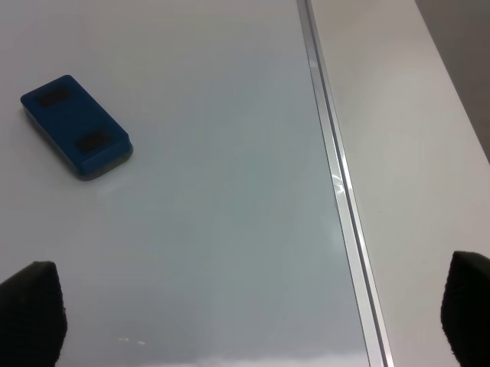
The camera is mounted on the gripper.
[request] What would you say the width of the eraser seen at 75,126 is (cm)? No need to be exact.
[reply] 6 cm.
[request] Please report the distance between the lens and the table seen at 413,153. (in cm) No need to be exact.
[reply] 46 cm.
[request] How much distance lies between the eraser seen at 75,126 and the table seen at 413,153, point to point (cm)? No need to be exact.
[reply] 32 cm.
